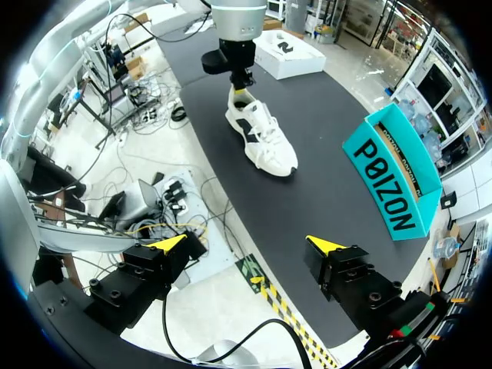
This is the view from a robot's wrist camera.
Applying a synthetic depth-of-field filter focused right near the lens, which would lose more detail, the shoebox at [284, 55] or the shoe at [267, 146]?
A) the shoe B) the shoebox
B
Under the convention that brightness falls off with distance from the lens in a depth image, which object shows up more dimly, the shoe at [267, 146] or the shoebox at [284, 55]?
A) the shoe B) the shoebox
B
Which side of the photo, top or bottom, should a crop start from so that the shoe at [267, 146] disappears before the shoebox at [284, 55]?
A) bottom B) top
A
